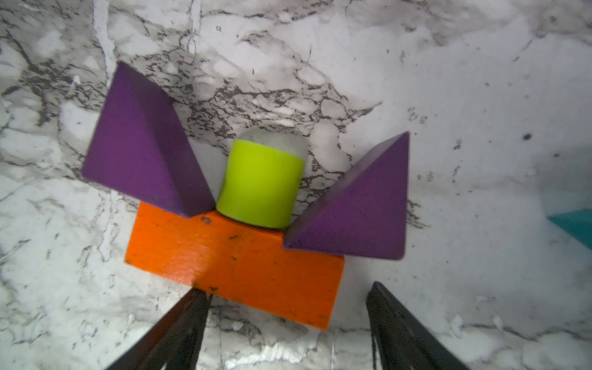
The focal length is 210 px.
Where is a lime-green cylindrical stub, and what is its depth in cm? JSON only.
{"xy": [261, 185], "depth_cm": 8.4}
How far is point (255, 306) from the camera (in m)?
0.08
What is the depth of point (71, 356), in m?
0.10
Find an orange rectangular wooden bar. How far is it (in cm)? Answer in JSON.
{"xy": [233, 265], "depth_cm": 8.5}
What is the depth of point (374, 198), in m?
0.07
